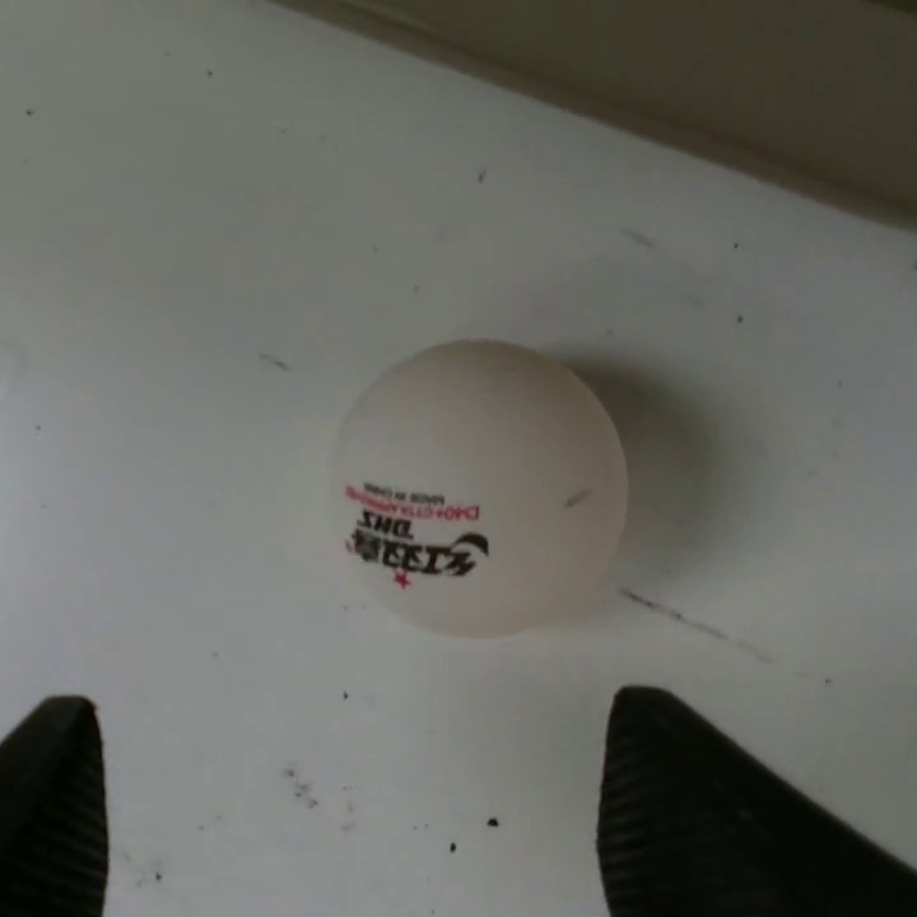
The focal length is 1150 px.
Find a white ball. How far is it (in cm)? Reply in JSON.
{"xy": [482, 471], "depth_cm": 14.1}
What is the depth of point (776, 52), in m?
0.166
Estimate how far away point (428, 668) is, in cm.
17.9
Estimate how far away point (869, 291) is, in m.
0.172
